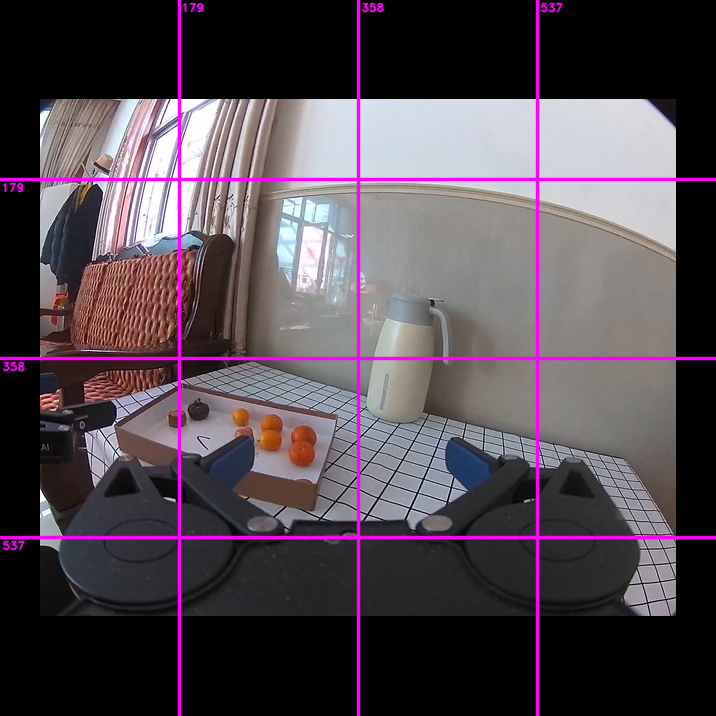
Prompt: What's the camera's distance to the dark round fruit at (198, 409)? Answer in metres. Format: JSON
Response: {"result_m": 0.509}

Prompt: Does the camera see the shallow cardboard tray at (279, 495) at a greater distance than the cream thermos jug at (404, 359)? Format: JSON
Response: {"result": false}

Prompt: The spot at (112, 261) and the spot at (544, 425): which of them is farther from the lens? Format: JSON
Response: {"result": "spot at (112, 261)"}

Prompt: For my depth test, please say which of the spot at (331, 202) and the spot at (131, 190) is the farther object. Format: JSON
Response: {"result": "spot at (131, 190)"}

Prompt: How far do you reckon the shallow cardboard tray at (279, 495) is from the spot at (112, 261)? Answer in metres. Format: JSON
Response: {"result_m": 1.727}

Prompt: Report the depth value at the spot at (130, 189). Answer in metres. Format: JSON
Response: {"result_m": 1.415}

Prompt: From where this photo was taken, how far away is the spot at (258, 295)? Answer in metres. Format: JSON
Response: {"result_m": 0.932}

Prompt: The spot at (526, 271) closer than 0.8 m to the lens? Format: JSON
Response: {"result": true}

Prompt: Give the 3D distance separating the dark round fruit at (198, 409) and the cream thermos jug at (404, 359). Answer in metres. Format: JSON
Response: {"result_m": 0.425}

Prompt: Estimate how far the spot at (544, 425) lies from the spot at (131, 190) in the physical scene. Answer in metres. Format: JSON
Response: {"result_m": 2.678}

